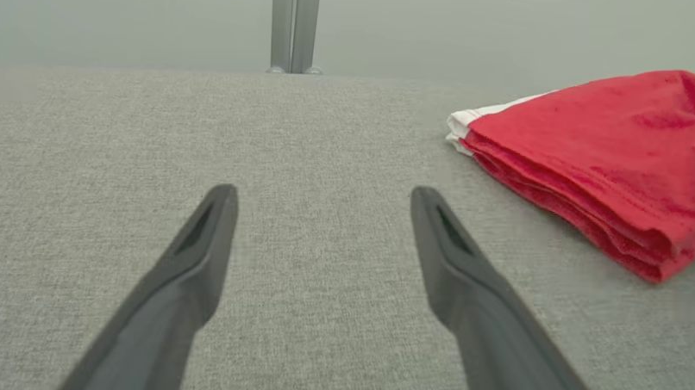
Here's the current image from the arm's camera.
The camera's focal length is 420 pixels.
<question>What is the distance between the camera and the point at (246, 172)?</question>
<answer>Around 26.0 cm.</answer>
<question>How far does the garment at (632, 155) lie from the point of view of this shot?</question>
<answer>Estimated at 25.3 cm.</answer>
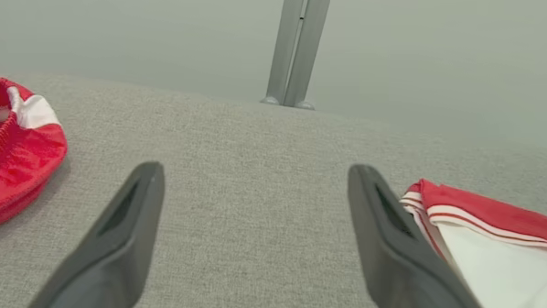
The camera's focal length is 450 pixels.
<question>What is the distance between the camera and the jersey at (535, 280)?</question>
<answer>Around 29.0 cm.</answer>
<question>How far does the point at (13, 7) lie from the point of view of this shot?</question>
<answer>Estimated at 71.1 cm.</answer>
